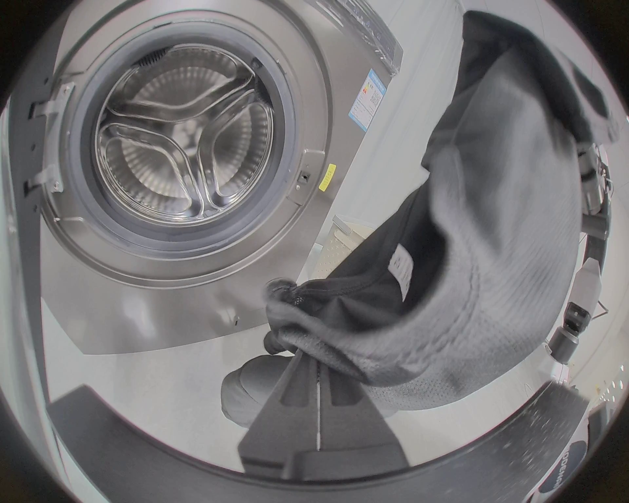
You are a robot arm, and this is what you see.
For this image, determine the depth of the drum seen at <183, 143>. In inches, please. Answer in a sentence.
In camera coordinates, the drum seen at <183, 143> has a depth of 13.0 inches.
whats closer to the camera point <371, 173> or point <198, 181>
Answer in a sentence.
Of the two, point <371, 173> and point <198, 181>, the one nearest the camera is point <198, 181>.
Between point <238, 277> and point <230, 181>, which is at greater depth? Answer in a sentence.
Measured from the camera, the farther of point <238, 277> and point <230, 181> is point <230, 181>.
Which is further off, point <321, 128> or point <276, 262>? Answer in a sentence.
Out of point <321, 128> and point <276, 262>, the one further from the camera is point <276, 262>.
Taking depth into account, what's the distance between point <230, 181> and the drum seen at <183, 143> (inches)? Answer in a sentence.
A straight line from point <230, 181> to the drum seen at <183, 143> would be 7.2 inches long.
Give an estimate of the distance between point <198, 181> and point <276, 262>. In inches, please. Answer in a sentence.
The segment joining point <198, 181> and point <276, 262> has a length of 13.4 inches.
